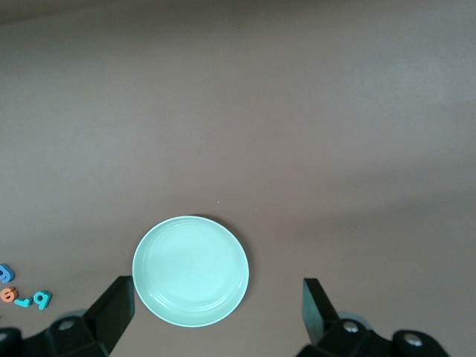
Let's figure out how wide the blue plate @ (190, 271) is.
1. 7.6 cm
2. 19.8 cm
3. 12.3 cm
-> 2. 19.8 cm
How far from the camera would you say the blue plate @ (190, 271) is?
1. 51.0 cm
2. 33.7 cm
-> 1. 51.0 cm
